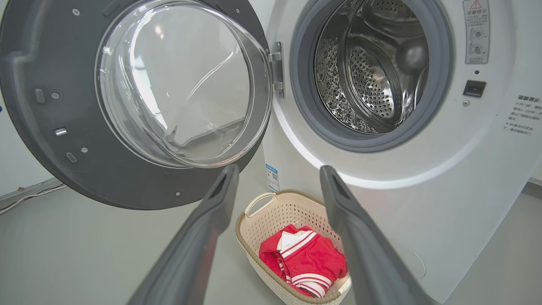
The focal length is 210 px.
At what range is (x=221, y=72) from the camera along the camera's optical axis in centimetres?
36.7

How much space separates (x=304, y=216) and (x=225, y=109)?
0.367 meters

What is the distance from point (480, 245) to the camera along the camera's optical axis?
0.324 meters

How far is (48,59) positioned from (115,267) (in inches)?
22.30

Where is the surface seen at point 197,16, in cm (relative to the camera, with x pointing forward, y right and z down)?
(31.3, -11.1, -23.4)

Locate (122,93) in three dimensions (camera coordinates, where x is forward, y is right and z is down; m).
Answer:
(0.288, -0.208, -0.107)

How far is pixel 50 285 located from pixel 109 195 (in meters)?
0.522

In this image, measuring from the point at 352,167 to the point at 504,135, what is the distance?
24.6cm

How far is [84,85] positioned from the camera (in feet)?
0.854

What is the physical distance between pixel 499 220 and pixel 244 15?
538 mm

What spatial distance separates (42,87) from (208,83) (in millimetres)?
210

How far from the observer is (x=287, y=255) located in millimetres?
466

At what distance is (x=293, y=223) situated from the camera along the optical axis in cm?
61.3

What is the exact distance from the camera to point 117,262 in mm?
591

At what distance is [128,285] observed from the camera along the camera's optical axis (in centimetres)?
52.7

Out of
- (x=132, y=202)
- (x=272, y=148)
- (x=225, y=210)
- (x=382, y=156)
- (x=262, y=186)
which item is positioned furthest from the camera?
(x=262, y=186)

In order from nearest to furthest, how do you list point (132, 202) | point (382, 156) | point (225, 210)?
1. point (225, 210)
2. point (132, 202)
3. point (382, 156)

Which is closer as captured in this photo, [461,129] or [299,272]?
[461,129]

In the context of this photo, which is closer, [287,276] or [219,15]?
[219,15]

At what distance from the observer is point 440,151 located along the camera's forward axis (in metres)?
0.327

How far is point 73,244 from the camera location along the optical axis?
66.3cm

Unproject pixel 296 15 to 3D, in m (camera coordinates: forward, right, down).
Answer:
(0.423, 0.054, -0.317)
